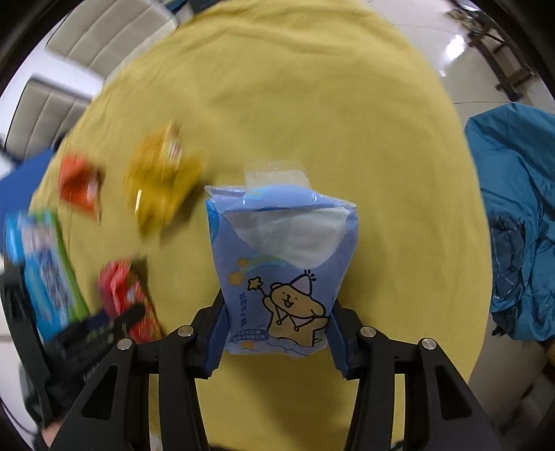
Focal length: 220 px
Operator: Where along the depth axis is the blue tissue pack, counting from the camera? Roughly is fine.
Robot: 9 cm, roughly.
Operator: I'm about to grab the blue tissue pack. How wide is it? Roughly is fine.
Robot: Around 5 cm, I'd say.
